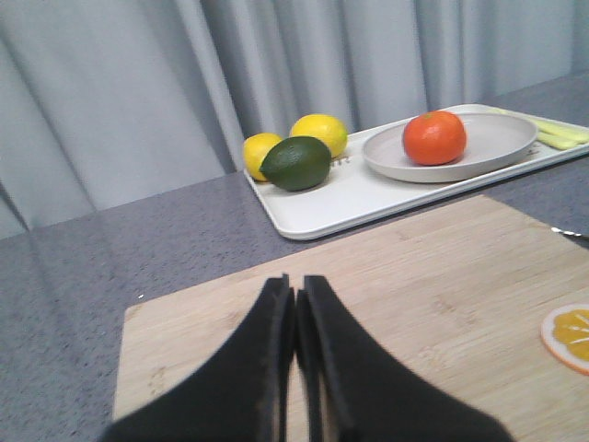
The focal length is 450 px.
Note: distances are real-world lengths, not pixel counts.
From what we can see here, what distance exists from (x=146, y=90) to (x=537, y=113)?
0.535m

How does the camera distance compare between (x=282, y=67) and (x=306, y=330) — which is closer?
(x=306, y=330)

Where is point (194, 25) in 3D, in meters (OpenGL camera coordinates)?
(-0.130, 0.228, -0.589)

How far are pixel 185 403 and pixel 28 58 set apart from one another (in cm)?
60.0

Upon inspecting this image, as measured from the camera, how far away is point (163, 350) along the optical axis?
0.978ft

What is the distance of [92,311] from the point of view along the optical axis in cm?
39.0

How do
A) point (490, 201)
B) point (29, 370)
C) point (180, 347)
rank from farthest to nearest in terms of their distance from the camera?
point (490, 201) > point (29, 370) > point (180, 347)

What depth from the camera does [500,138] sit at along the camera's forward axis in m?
0.563

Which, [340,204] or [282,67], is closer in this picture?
[340,204]

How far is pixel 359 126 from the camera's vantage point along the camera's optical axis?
0.734m

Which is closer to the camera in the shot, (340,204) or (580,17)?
(340,204)

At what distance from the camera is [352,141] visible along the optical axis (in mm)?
661

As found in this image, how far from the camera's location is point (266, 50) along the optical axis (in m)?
0.645

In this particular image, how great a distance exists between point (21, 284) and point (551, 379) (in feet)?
1.532

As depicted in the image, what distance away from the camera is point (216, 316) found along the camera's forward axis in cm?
32.1

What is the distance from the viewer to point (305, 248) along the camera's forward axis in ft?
1.355

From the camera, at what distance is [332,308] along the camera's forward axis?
0.319 ft

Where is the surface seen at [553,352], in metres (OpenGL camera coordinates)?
(0.133, -0.077, -0.236)

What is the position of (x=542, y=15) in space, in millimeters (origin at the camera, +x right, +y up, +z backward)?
(387, 293, -717)

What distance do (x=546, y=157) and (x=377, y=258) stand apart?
0.802 ft

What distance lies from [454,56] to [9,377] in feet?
2.204

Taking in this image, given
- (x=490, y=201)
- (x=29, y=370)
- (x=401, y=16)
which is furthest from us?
(x=401, y=16)

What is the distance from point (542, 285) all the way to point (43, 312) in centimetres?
39.8
